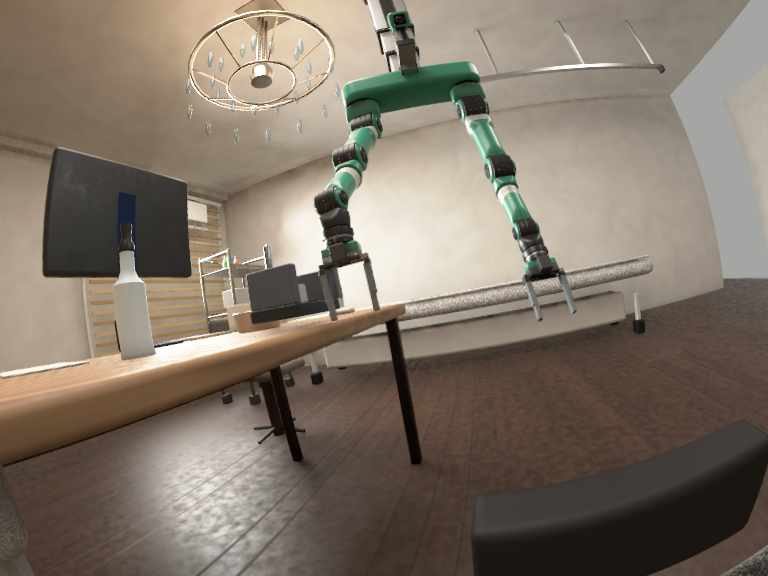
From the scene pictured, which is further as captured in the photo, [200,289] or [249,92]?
[200,289]

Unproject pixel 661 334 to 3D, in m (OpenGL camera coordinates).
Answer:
(2.513, -0.421, -2.102)

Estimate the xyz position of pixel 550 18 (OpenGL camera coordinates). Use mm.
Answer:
(1552, 2512, -1929)

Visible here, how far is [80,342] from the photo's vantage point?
2.30m

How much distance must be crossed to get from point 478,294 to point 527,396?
1158 millimetres

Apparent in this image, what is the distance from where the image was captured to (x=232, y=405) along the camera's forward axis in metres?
2.81

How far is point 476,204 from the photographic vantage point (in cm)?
388.1

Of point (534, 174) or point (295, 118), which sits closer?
point (295, 118)

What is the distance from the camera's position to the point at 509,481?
101.6 centimetres

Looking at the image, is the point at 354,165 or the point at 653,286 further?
the point at 653,286

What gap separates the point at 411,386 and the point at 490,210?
244.6 centimetres

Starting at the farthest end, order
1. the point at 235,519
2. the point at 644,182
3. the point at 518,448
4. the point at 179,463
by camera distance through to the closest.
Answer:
1. the point at 644,182
2. the point at 179,463
3. the point at 518,448
4. the point at 235,519

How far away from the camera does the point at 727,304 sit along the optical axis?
2.06 m

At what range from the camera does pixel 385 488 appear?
1.16 meters

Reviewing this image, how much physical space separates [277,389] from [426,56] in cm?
314.3

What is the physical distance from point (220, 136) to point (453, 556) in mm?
4233

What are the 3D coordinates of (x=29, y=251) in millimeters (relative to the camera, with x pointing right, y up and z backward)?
(-3615, 372, -1777)

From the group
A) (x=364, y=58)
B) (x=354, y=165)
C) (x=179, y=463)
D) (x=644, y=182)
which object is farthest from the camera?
(x=644, y=182)

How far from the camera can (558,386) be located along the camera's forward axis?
184.3 cm

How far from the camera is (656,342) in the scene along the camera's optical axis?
1967 millimetres

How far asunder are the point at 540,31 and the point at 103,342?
5.66 meters

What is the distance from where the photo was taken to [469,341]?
304.2 cm

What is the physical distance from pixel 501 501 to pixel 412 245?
13.253 ft
